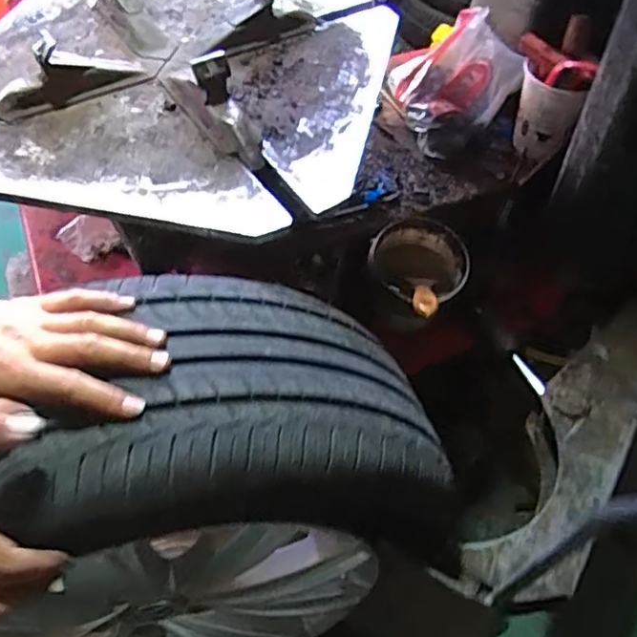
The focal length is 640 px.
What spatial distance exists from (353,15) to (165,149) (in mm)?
352

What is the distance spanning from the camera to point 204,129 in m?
0.669

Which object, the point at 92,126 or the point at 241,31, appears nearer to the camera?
the point at 92,126

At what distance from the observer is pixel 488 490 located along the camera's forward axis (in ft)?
3.453

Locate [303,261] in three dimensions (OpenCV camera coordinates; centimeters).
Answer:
(-2.1, -7.6, 82.1)

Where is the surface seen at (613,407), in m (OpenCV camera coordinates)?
(0.359, 0.106, 0.795)

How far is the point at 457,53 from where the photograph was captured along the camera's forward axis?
0.951 meters

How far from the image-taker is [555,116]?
0.848m

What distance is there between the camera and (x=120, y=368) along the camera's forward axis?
0.452m

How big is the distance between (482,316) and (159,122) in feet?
1.668

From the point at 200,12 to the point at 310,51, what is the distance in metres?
0.185

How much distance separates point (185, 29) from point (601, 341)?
700 mm

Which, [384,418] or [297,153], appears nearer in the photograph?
[384,418]

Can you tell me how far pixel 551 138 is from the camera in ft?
2.866

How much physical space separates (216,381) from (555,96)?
625mm

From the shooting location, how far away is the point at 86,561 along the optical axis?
1.594 ft

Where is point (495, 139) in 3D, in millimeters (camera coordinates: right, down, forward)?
(265, -271, 945)

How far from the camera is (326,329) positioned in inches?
22.69

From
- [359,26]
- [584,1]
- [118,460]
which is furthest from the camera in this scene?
[584,1]

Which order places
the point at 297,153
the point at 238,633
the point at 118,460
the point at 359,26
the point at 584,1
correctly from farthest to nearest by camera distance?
1. the point at 584,1
2. the point at 359,26
3. the point at 238,633
4. the point at 297,153
5. the point at 118,460

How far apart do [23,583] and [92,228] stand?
499mm

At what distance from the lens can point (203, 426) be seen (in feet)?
1.470
